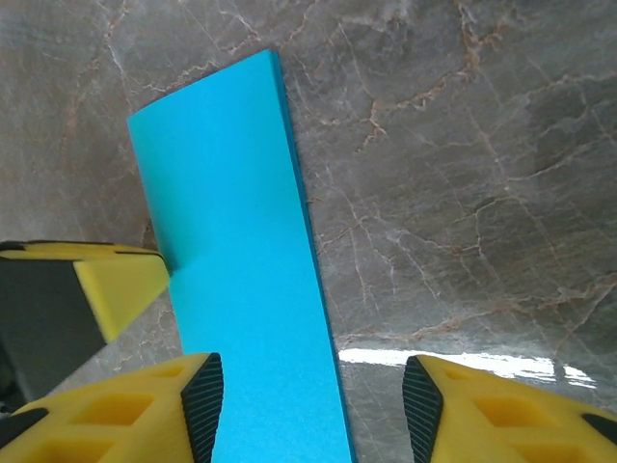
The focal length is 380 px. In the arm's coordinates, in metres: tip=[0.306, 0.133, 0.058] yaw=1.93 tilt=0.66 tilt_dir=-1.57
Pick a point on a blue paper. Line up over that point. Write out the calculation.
Blue paper: pixel (219, 168)
Spot straight below the gripper: (387, 308)
Gap right in the image ≈ -0.073 m
Gap up in the image ≈ 0.045 m
Image right, in the arm's axes = (cos(yaw), sin(yaw)) = (cos(1.93), sin(1.93)) = (-0.352, 0.936)
Image up, in the arm's axes = (-sin(yaw), cos(yaw)) = (-0.936, -0.352)
Move = gap right * image right + gap up * image up = -0.073 * (-0.352, 0.936) + 0.045 * (-0.936, -0.352) = (-0.016, -0.084) m
Target = tip + move = (0.306, 0.133) + (-0.016, -0.084) = (0.290, 0.049) m
Distance to move = sqrt((-0.016)^2 + (-0.084)^2) = 0.086 m
Lined up already (within 0.02 m)? 0.086 >= 0.02, so no
